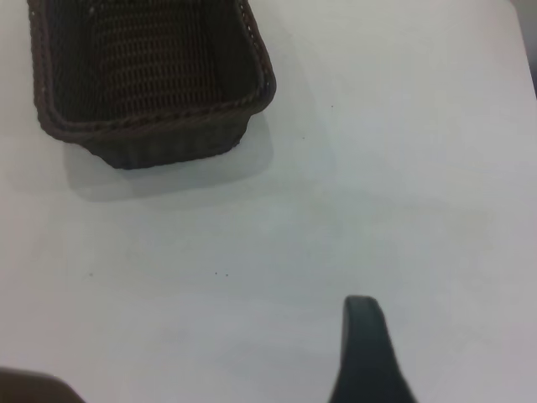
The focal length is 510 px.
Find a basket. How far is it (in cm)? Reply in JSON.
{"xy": [148, 83], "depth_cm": 55.5}
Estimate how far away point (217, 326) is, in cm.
43.7
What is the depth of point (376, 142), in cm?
55.5
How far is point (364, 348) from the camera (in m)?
0.10
